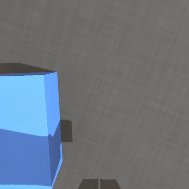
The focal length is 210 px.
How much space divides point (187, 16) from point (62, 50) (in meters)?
0.080

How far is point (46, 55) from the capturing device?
0.438 ft

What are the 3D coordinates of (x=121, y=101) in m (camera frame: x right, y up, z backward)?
(0.018, -0.005, -0.137)

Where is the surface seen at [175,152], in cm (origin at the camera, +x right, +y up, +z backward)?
(5.5, -3.9, -14.1)

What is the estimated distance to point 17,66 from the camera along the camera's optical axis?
135mm

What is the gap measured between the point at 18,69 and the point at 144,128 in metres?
0.091

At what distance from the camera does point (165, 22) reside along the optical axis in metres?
0.128

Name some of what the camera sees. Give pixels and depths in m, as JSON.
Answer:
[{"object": "block", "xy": [22, 129], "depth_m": 0.108}]

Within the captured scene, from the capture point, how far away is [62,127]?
0.461 ft

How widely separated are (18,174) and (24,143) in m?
0.018

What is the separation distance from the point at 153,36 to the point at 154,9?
16mm

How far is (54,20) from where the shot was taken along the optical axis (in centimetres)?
13.0

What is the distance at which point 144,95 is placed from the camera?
136 mm

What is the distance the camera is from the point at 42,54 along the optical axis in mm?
133

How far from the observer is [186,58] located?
131mm
